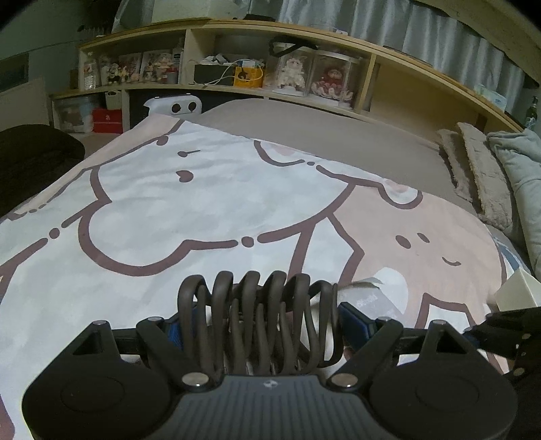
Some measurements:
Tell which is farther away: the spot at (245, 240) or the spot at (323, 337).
I'd go with the spot at (245, 240).
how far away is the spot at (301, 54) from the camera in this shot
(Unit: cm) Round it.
That's 75cm.
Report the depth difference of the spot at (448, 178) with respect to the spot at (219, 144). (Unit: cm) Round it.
24cm more distance.
